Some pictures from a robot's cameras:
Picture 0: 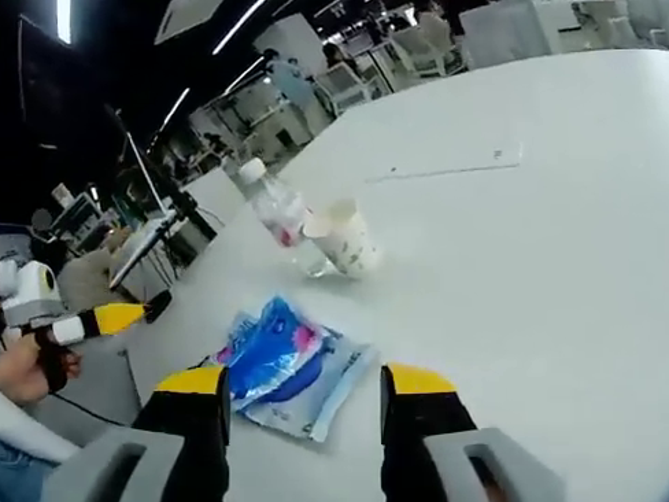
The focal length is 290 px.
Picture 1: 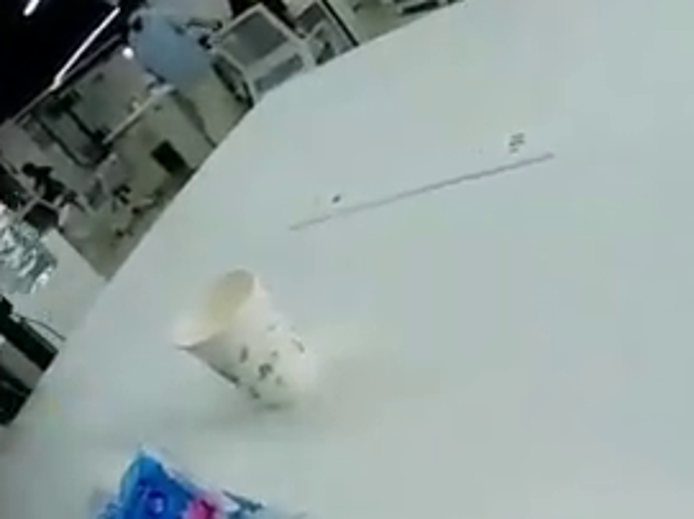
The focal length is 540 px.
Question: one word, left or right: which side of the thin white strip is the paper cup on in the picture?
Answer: left

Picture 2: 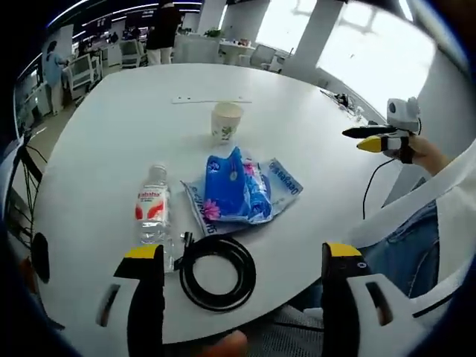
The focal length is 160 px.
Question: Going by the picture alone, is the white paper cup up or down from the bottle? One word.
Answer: up

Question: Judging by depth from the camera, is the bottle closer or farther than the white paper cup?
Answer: closer

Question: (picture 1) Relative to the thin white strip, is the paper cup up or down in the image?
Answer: down

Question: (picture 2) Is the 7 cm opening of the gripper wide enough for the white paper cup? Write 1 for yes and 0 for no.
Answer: 1

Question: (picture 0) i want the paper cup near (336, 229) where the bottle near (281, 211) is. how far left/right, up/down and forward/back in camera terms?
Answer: left: 6.0 cm / up: 2.2 cm / forward: 3.6 cm

